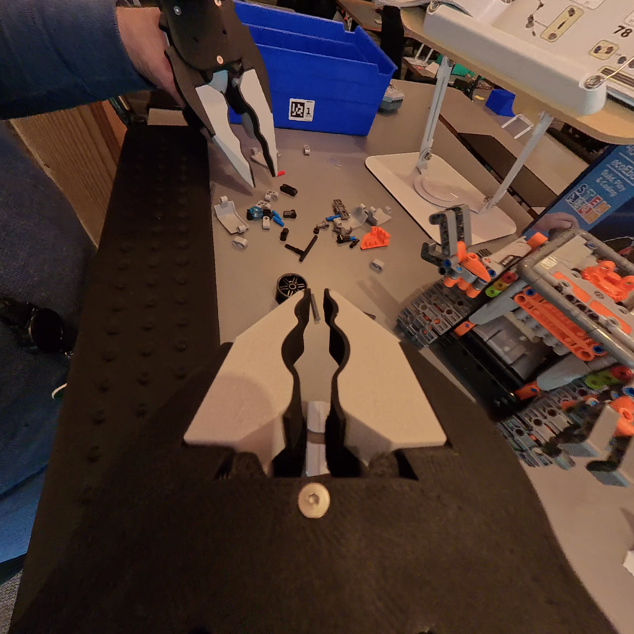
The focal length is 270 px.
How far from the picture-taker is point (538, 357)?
21.8 cm

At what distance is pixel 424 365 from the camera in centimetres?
8.6

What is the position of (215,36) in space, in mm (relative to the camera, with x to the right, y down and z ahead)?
(-98, -269, 255)

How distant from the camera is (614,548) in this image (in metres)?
0.20

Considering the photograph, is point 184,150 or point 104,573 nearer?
point 104,573

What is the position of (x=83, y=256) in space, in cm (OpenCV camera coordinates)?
(-21.4, -5.5, 24.4)

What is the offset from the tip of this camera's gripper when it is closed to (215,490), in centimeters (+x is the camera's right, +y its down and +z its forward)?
(-2.0, 4.8, -10.2)

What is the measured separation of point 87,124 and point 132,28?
456mm

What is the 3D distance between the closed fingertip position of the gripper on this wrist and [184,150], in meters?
0.32

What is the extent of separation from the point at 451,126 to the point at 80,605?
80.0cm

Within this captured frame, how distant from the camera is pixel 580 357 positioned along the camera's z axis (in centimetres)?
17.0

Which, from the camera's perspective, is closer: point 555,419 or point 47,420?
point 555,419

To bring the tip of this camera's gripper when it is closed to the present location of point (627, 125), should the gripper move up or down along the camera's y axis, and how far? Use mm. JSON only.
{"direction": "up", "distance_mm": 149}

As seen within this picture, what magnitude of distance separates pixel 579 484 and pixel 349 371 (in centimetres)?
27.4

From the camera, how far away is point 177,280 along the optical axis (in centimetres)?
23.4

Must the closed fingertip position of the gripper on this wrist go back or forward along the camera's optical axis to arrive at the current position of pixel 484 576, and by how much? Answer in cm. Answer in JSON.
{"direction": "back", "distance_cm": 11.1}

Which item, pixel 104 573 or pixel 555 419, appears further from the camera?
pixel 555 419

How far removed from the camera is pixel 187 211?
0.28 m

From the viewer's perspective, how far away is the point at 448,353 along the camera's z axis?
9.77 inches

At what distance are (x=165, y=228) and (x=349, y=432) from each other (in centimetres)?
27.7

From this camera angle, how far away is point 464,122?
2.041 ft

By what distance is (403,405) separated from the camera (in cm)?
7.2

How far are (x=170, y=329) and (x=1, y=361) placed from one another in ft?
0.33

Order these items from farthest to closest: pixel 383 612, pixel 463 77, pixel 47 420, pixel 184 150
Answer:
pixel 463 77 → pixel 184 150 → pixel 47 420 → pixel 383 612

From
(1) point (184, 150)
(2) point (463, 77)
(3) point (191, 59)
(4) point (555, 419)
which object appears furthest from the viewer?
(2) point (463, 77)

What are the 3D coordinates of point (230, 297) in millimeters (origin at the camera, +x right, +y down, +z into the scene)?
(-84, -19, 259)

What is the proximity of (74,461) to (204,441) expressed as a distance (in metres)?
0.16
